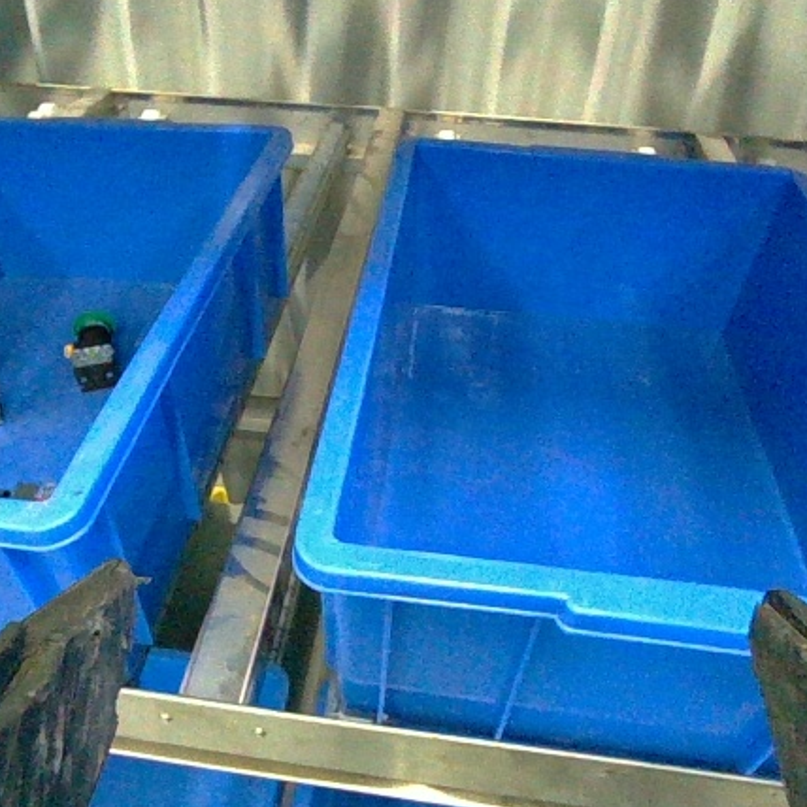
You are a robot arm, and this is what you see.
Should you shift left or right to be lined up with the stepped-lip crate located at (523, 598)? right
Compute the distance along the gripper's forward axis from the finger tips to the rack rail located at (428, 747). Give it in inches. around 7.4 inches
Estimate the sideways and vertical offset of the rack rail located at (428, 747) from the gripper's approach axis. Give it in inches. 0.9 inches to the right; 11.0 inches down
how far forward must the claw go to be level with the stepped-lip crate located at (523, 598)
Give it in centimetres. around 15.9 centimetres
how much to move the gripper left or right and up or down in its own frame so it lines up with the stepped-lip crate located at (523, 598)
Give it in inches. 2.2 inches to the right; 5.8 inches down
